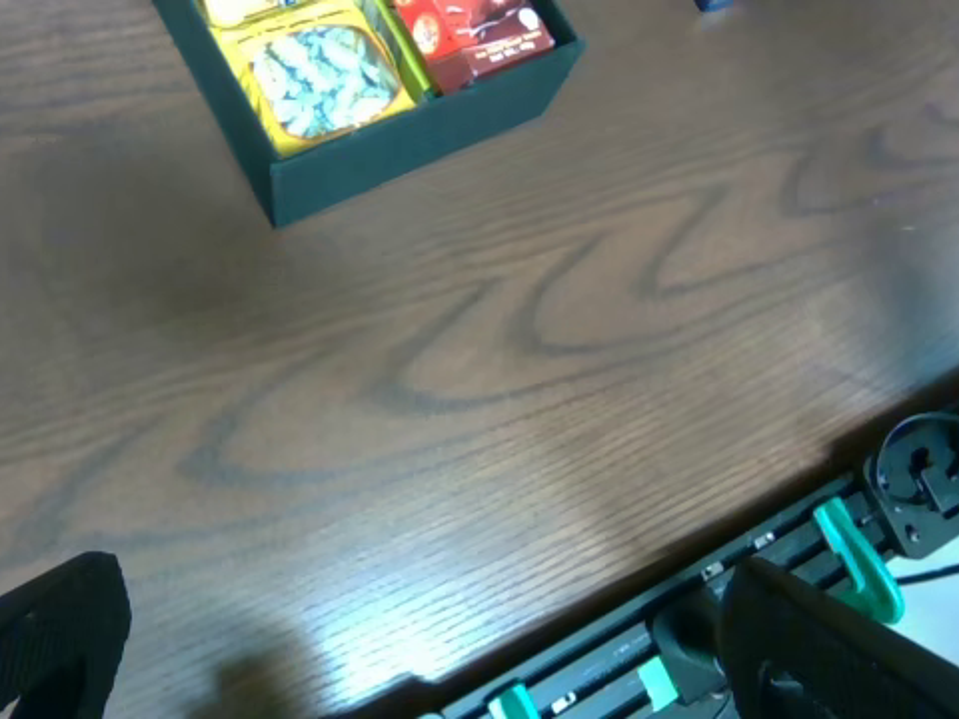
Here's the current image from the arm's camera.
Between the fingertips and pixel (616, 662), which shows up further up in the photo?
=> the fingertips
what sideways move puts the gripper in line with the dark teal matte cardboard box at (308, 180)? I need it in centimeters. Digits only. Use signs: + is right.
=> -6.1
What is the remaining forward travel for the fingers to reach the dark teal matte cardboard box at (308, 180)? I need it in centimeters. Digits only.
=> 29.7
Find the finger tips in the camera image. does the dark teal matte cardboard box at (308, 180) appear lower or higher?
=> higher
